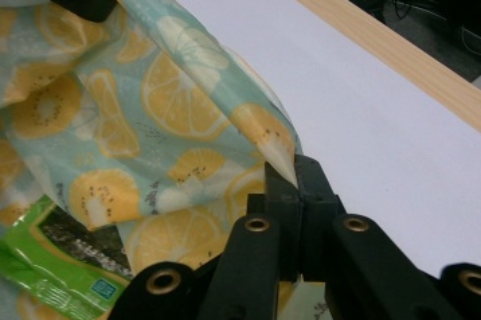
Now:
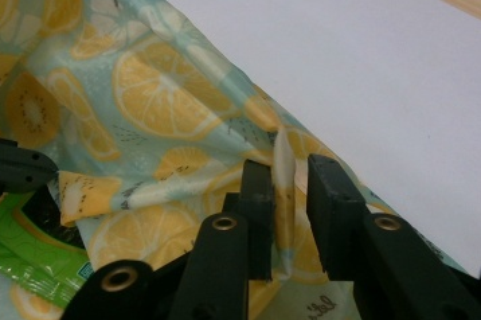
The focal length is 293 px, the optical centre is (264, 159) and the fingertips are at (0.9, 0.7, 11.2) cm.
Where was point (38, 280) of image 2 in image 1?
[51, 292]
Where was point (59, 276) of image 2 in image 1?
[74, 289]
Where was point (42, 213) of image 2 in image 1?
[57, 230]
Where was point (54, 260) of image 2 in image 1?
[69, 274]
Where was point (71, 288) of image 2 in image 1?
[83, 301]
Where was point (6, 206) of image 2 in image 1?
[20, 222]
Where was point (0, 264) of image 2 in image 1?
[14, 276]
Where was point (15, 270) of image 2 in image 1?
[29, 282]
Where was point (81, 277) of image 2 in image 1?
[94, 292]
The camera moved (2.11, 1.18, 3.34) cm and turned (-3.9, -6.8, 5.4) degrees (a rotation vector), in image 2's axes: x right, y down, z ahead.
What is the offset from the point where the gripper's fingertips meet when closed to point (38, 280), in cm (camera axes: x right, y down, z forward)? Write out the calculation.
Same point in image 1: (51, 292)
Lens distortion: small
Without the rotation = (51, 292) rotated by (3.9, 6.8, -5.4) degrees = (116, 276)
Parallax in x = 116 - 38 = 78 px
Pixels from centre = 116 - 264 = -148 px
Depth = (focal length * move right - pixels from centre * move ahead) / parallax = (293 * 2.11 - (-148) * 3.34) / 78 = (618.23 - (-494.32)) / 78 = 1112.55 / 78 = 14.3 cm
Right of the camera ~ -11.2 cm
Down from the camera ~ 5.9 cm
From the fingertips = (right, down, depth) - fingertips = (-11.2, 5.9, 14.3) - (0.9, 0.7, 11.2) = (-12.1, 5.2, 3.1) cm
Between the fingers? no
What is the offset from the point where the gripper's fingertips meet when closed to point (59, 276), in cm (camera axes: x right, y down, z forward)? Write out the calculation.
Same point in image 1: (74, 289)
Lens distortion: small
Without the rotation = (74, 289) rotated by (3.9, 6.8, -5.4) degrees = (135, 273)
Parallax in x = 135 - 59 = 76 px
Pixels from centre = 135 - 264 = -129 px
Depth = (focal length * move right - pixels from centre * move ahead) / parallax = (293 * 2.11 - (-129) * 3.34) / 76 = (618.23 - (-430.86)) / 76 = 1049.09 / 76 = 13.8 cm
Right of the camera = (x - centre x) * depth / focal length = (59 - 264) * 13.8 / 293 = -9.7 cm
Down from the camera = (y - centre y) * depth / focal length = (276 - 159) * 13.8 / 293 = 5.5 cm
From the fingertips = (right, down, depth) - fingertips = (-9.7, 5.5, 13.8) - (0.9, 0.7, 11.2) = (-10.6, 4.8, 2.6) cm
Between the fingers? no
